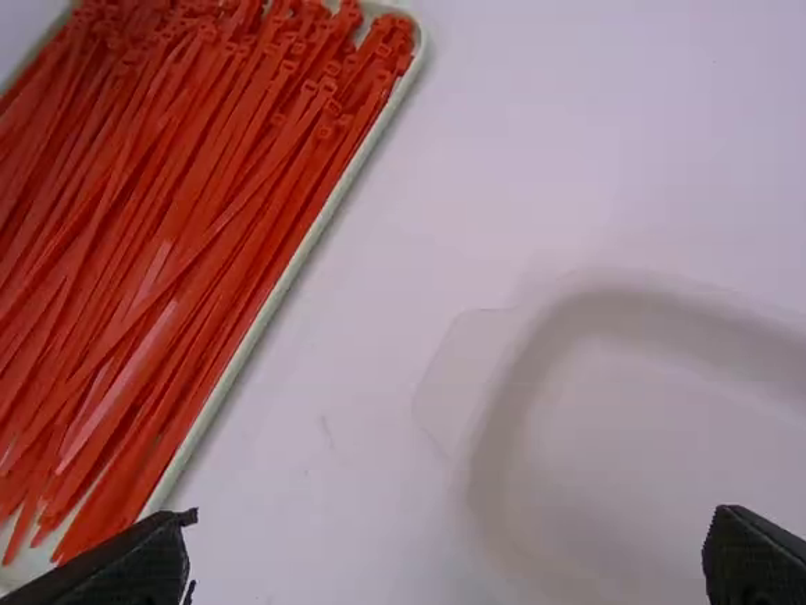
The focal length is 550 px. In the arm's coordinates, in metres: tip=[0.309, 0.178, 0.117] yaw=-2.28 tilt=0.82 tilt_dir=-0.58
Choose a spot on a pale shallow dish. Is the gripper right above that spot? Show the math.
Pale shallow dish: pixel (32, 562)
Where the gripper would land: (495, 543)
Error right in the picture ≈ -0.223 m
Error up in the picture ≈ -0.007 m
Picture right, in the arm's axes = (cos(yaw), sin(yaw)) = (cos(-2.28), sin(-2.28)) = (-0.651, -0.759)
Picture up, in the arm's axes = (-sin(yaw), cos(yaw)) = (0.759, -0.651)
Move = error right × picture right + error up × picture up = -0.223 × (-0.651, -0.759) + (-0.007) × (0.759, -0.651) = (0.140, 0.174) m
New position = tip + move = (0.309, 0.178) + (0.140, 0.174) = (0.449, 0.352) m
Distance to move = √(0.140² + 0.174²) = 0.223 m
Lined up (within 0.02 m)? 0.223 ≥ 0.02, so no
